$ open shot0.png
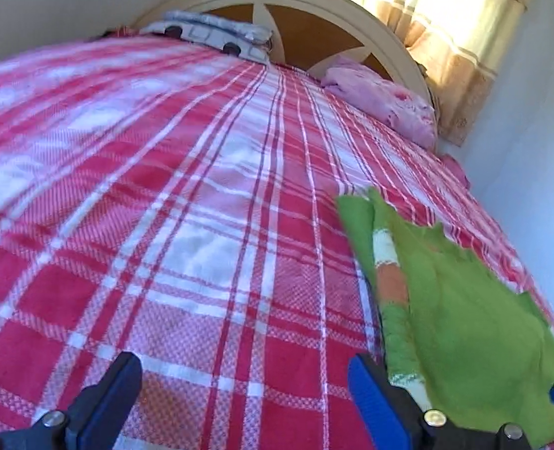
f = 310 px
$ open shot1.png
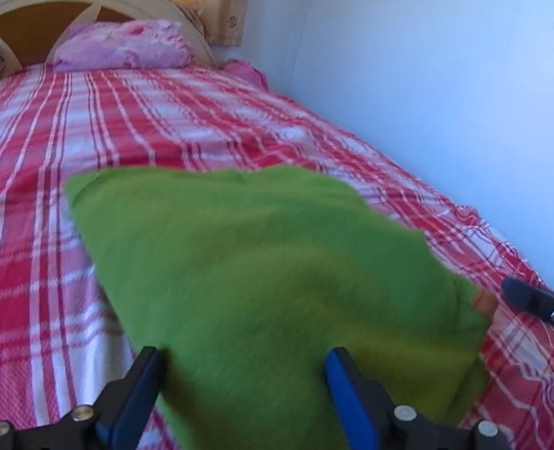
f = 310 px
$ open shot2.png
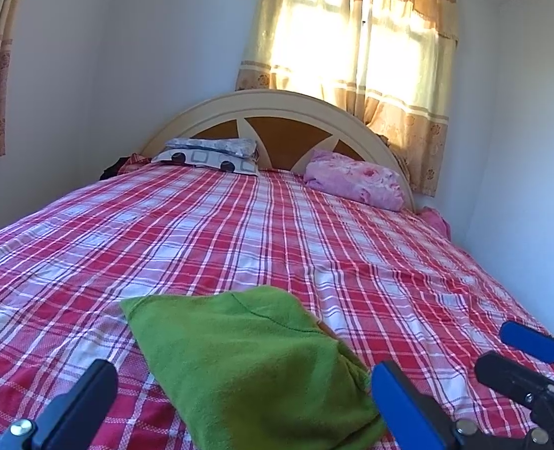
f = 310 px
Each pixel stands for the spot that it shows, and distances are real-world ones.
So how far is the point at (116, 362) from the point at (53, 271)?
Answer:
Roughly 25.4 cm
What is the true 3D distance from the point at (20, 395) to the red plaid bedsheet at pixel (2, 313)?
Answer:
Roughly 15.7 cm
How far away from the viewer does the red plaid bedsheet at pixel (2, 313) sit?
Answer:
Roughly 27.5 cm
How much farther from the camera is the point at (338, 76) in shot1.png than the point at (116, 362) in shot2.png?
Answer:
141.4 cm
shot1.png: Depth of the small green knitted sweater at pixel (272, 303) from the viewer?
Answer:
Roughly 11.7 cm
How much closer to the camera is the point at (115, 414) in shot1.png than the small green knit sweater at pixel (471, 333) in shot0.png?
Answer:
13.3 cm
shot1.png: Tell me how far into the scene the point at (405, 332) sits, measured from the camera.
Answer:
Roughly 13.8 cm
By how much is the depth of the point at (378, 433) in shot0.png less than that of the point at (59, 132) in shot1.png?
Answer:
29.4 cm
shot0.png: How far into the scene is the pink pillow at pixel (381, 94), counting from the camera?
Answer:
Roughly 124.5 cm
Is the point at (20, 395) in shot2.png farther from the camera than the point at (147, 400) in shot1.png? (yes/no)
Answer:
Yes
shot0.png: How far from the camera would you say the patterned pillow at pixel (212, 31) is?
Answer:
Roughly 116.1 cm
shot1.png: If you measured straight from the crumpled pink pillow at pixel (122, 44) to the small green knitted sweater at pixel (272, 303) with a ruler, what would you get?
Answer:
Roughly 124.2 cm
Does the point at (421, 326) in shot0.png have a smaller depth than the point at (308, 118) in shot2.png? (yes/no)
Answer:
Yes
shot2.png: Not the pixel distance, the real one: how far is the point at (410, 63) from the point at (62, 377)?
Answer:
Roughly 241.0 cm
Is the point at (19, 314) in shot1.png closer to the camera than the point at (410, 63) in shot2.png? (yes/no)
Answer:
Yes
